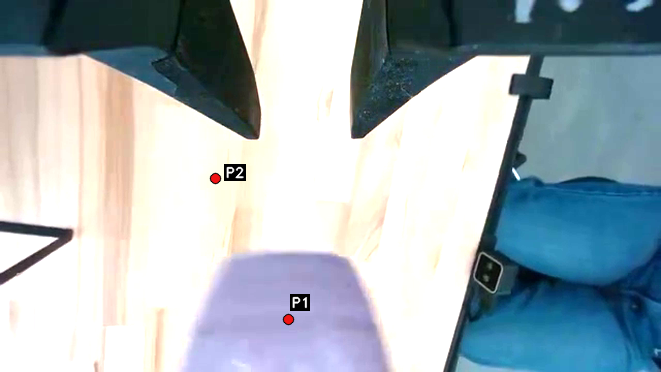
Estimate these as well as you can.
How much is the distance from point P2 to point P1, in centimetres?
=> 29.2 centimeters.
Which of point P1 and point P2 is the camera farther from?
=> Point P2.
